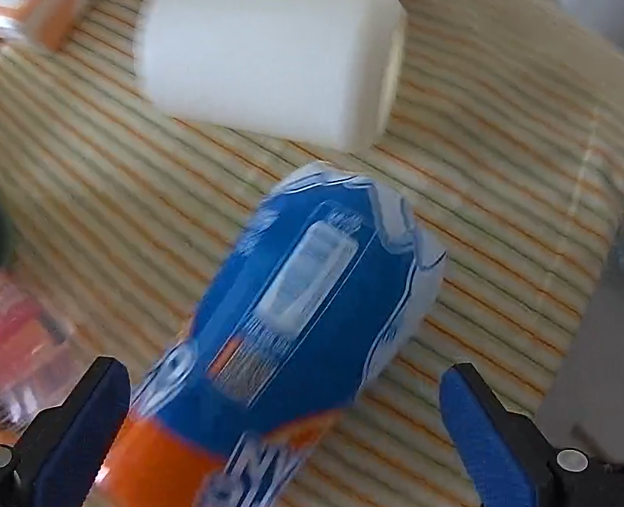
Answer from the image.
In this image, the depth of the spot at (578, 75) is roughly 202 mm.
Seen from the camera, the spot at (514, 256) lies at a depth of 189 mm.
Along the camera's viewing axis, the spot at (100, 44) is 254 mm out.
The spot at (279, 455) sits 127 mm from the camera.
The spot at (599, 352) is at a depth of 850 mm.
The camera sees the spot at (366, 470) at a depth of 172 mm.
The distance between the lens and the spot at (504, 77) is 207 mm.
